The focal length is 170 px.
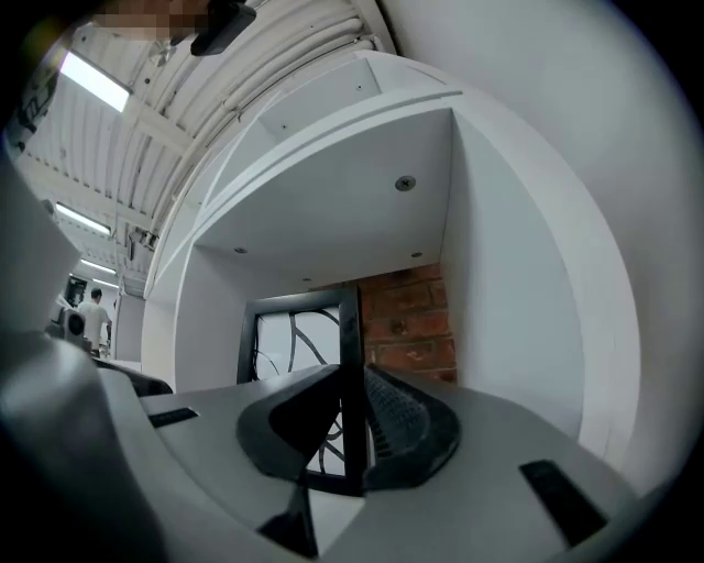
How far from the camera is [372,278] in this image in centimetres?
38.3

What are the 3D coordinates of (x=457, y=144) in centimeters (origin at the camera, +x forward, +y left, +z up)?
(7.1, -6.1, 7.8)

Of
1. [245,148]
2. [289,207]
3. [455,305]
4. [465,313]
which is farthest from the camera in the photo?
[245,148]

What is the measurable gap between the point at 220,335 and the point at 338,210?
0.628 feet

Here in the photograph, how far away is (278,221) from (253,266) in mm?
115

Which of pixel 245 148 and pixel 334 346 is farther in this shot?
pixel 245 148

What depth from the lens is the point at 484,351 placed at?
0.340 ft

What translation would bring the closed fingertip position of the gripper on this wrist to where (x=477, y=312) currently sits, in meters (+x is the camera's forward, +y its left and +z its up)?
(0.006, -0.108, 0.025)

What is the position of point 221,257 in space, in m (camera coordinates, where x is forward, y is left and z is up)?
(0.177, 0.164, 0.026)

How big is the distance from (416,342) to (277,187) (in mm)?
332

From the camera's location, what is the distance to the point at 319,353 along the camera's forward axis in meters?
0.12

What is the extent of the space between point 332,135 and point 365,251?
0.14 meters

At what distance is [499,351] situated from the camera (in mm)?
78

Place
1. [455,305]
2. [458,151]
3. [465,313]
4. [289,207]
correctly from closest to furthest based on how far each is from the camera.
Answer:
[458,151]
[289,207]
[465,313]
[455,305]

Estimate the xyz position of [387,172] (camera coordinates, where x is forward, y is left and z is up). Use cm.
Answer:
(10.0, -2.4, 7.2)

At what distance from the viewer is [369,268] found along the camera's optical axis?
0.865 ft

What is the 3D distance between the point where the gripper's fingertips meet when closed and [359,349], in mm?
14

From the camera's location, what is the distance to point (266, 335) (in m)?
0.13

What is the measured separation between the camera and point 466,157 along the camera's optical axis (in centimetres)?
6.8

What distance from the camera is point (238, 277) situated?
0.20 meters

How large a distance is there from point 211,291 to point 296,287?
0.523 ft

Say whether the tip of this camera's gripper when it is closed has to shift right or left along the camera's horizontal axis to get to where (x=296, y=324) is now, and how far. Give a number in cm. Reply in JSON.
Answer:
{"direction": "left", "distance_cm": 3.9}

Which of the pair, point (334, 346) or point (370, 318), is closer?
point (334, 346)

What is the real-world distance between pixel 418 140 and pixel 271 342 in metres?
0.18

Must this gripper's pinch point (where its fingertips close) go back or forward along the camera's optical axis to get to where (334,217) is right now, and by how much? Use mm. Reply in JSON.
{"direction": "forward", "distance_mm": 35}

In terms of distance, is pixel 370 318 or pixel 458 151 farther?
pixel 370 318

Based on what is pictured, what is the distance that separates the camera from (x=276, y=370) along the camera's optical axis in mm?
122
